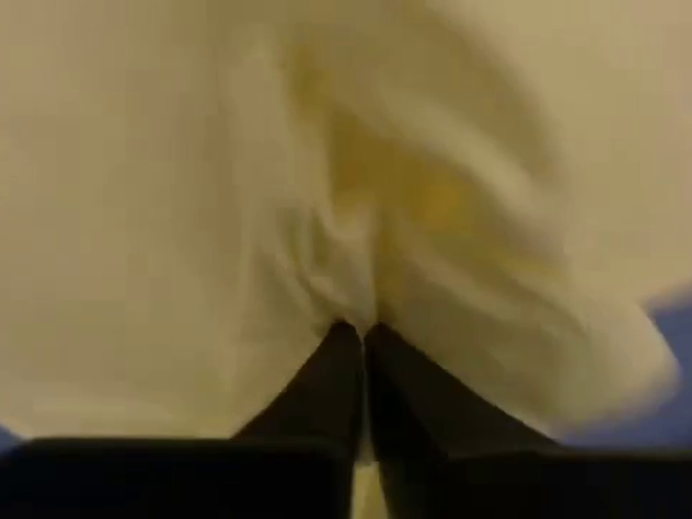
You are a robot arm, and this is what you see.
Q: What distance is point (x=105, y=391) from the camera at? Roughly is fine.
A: 5 inches
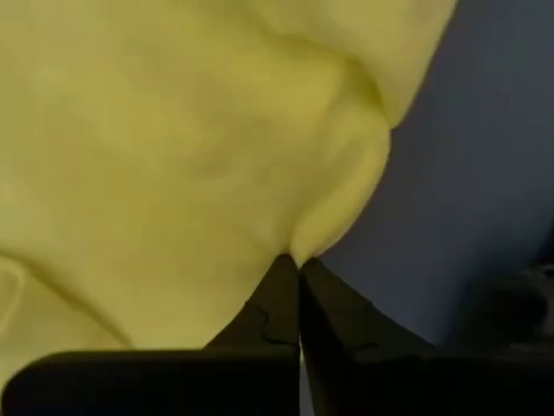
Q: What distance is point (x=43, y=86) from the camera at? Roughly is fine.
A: 4 inches
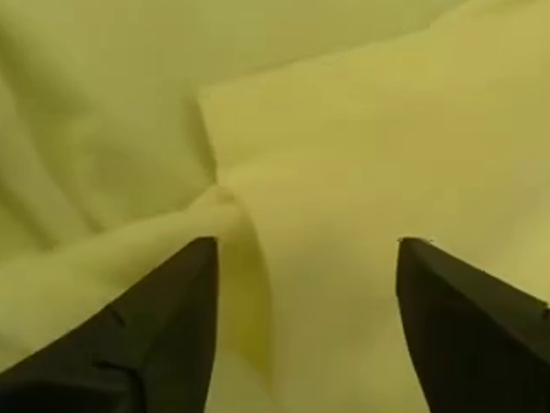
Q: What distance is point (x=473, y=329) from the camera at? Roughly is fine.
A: 3 inches
